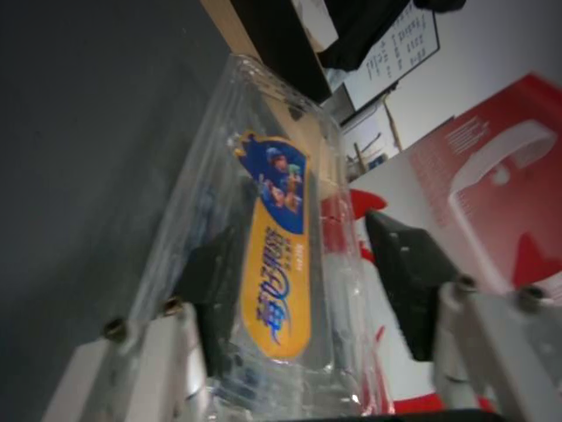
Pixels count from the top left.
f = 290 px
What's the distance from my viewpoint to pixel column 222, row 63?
303 millimetres.
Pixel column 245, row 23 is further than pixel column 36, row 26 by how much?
318 millimetres.
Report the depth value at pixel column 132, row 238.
133 millimetres.
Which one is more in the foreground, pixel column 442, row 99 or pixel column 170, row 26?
Pixel column 170, row 26.
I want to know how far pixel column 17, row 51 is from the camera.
116 millimetres.
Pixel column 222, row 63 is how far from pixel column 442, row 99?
3277 millimetres.
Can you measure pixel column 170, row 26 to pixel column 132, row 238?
165 millimetres.
